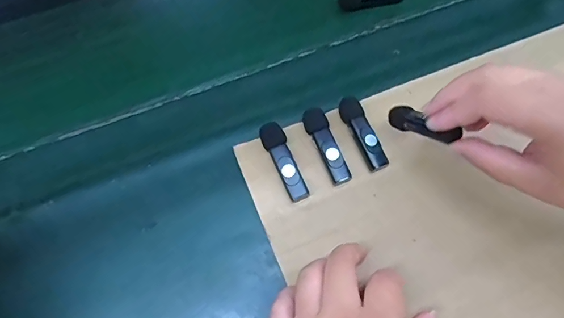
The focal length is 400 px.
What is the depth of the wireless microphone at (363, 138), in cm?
32.8
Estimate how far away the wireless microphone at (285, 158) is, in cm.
31.8
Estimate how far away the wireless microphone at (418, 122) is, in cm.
29.3
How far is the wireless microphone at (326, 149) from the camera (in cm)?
32.4
